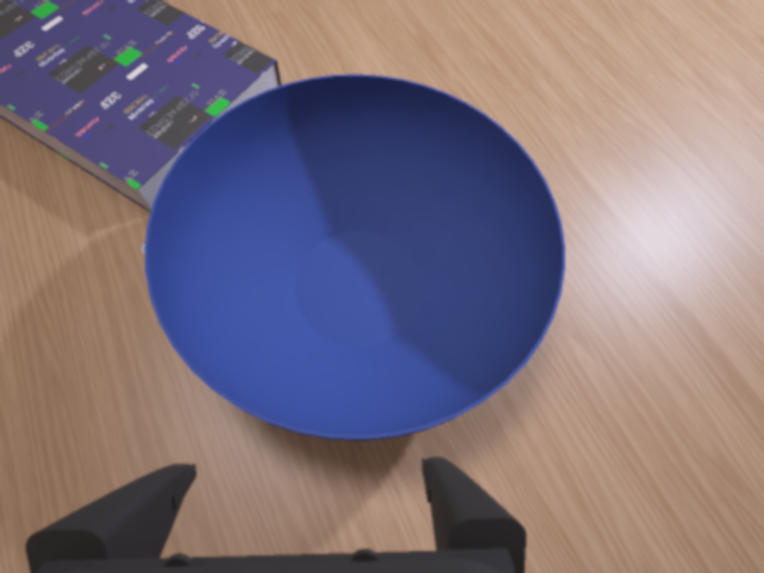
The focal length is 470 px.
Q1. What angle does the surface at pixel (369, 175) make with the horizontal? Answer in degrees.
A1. Approximately 36 degrees.

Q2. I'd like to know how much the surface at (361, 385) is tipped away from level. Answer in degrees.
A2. Approximately 35 degrees.

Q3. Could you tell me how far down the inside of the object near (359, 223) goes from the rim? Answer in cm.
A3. Approximately 8 centimeters.

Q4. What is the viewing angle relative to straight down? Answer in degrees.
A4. Approximately 25 degrees.

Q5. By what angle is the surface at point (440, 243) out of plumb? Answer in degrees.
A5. Approximately 60 degrees.

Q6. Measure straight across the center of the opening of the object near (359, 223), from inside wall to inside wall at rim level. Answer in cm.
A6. Approximately 23 centimeters.

